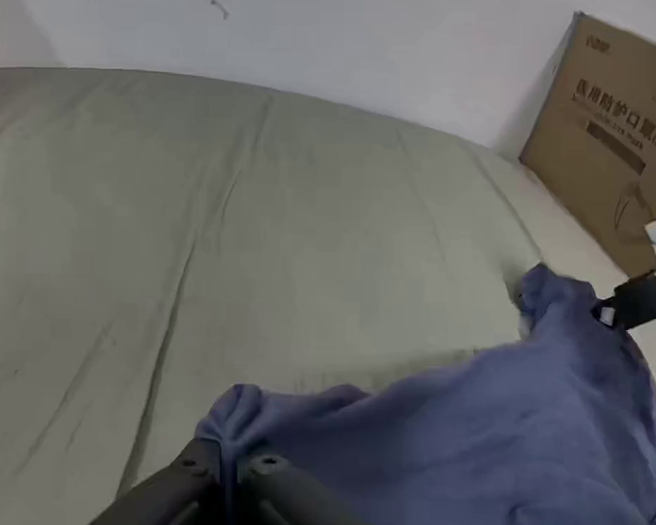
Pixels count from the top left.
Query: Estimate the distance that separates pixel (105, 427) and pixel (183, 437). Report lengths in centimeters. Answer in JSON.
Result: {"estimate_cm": 4.9}
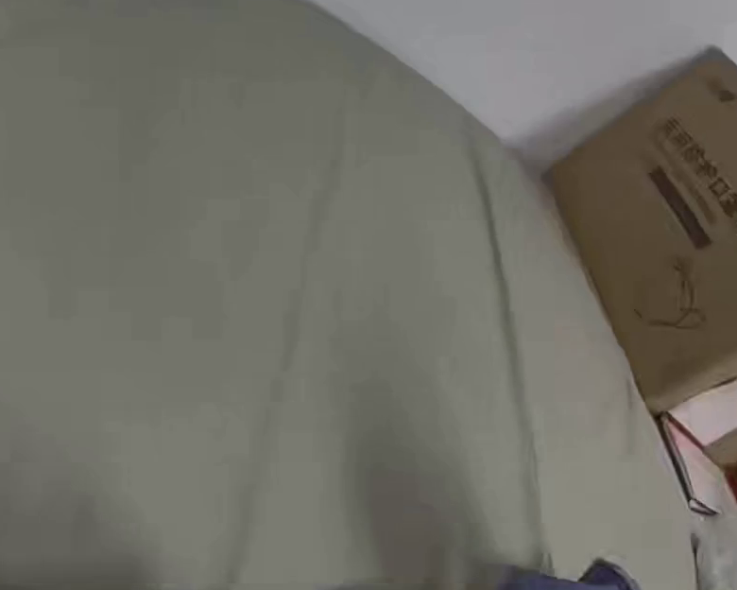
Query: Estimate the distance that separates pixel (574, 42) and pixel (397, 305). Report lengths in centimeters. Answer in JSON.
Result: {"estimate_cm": 82.8}
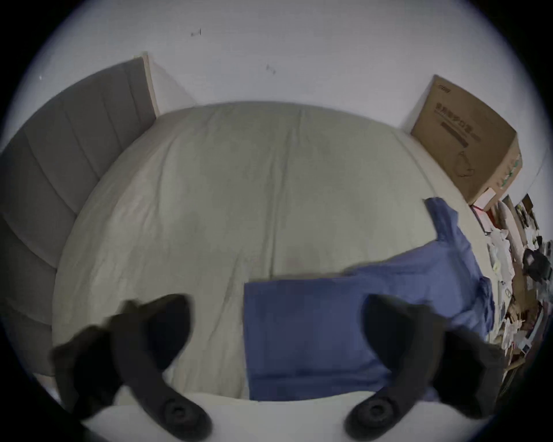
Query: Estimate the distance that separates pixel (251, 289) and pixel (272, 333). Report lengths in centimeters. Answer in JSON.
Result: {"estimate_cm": 6.1}
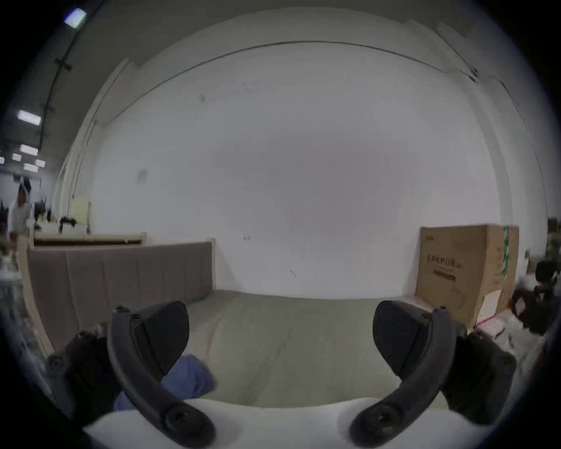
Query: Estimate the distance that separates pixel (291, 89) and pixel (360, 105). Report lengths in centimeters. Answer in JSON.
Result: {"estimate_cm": 61.4}
